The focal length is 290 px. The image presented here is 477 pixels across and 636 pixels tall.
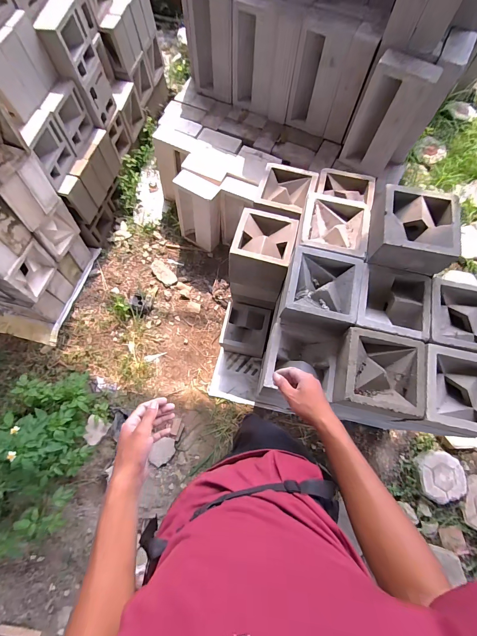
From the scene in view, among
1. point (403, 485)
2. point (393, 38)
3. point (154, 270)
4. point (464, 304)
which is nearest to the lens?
point (464, 304)

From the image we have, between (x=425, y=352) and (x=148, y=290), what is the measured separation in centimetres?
127.3

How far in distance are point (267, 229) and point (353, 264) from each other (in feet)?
1.100

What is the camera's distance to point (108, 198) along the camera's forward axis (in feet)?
5.125

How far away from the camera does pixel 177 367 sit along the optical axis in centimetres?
146.9

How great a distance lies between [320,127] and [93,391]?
1.614 m

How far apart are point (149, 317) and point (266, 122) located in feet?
3.697

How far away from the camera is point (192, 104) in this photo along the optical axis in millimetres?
1523

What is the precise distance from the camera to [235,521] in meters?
0.339

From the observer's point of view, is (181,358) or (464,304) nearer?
(464,304)

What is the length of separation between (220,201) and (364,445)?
4.259 feet

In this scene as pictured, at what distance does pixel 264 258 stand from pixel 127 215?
107.9 centimetres

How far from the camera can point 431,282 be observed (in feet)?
2.718

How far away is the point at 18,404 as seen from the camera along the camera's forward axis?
122.9 centimetres

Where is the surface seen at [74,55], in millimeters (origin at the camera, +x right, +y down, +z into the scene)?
(-656, -1052, 1177)

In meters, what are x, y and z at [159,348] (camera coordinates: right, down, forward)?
(-0.397, 0.157, 1.485)

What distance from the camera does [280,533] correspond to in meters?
0.306

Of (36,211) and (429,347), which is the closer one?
(429,347)

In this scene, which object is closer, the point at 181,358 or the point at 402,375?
the point at 402,375

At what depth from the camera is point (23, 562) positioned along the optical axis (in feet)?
3.998

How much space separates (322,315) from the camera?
0.810 m

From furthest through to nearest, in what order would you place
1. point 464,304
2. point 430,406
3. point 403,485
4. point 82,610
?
1. point 403,485
2. point 464,304
3. point 430,406
4. point 82,610

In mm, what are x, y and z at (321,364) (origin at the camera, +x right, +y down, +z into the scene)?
(250, 139, 880)
